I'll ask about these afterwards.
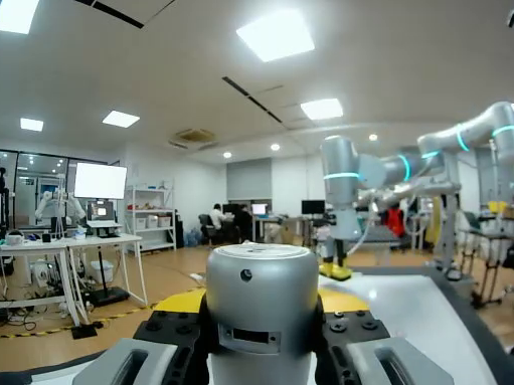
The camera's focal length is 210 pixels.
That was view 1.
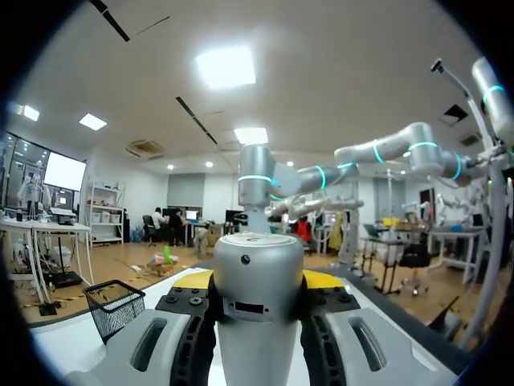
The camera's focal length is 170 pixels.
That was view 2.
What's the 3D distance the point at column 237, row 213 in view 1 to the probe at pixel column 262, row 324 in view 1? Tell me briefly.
Straight line: 5.82 m.

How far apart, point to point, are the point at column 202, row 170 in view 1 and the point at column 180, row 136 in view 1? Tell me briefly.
approx 1.88 m

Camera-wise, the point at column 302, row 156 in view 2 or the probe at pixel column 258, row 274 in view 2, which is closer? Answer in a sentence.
The closer one is the probe at pixel column 258, row 274 in view 2.

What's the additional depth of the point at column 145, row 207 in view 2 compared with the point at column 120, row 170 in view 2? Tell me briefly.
By about 1.04 m.

